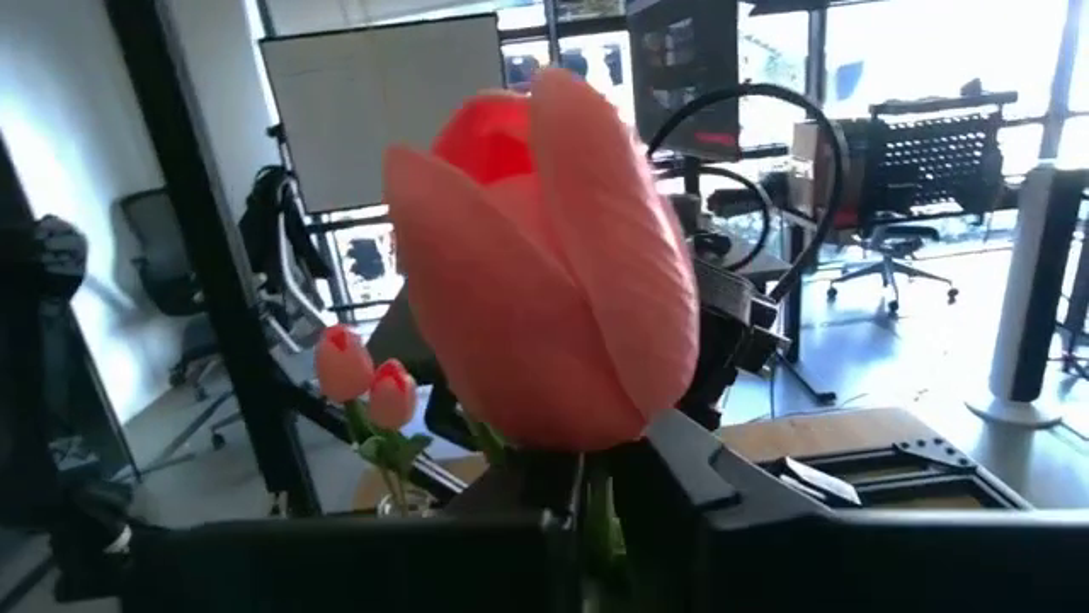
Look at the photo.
Query: Tell me how long the pink bloom seen at (x=342, y=358) is, end to end.
Result: 0.043 meters
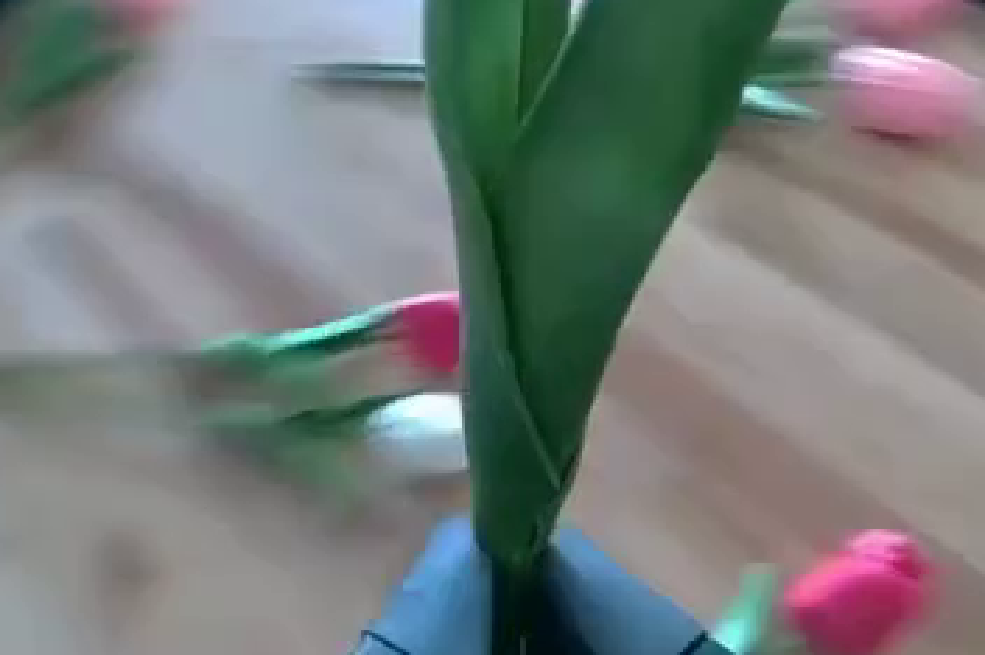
Query: Tell me how long the pink tulip seen at (x=857, y=600) is, end to end.
Result: 0.046 meters
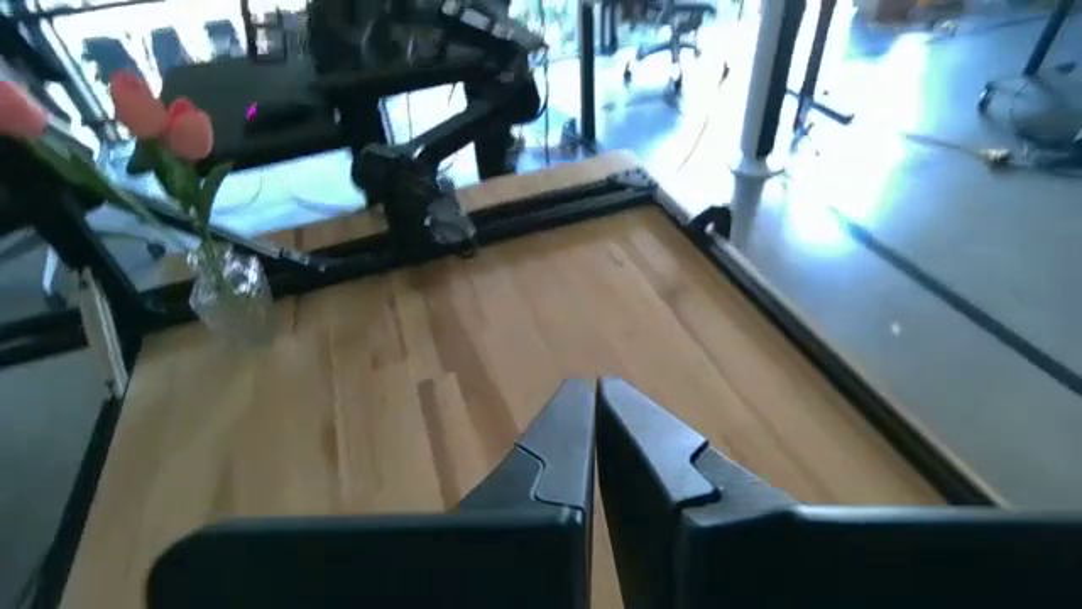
Query: Tell me how long the red tulip seen at (x=190, y=129) is, end to end.
Result: 0.046 meters
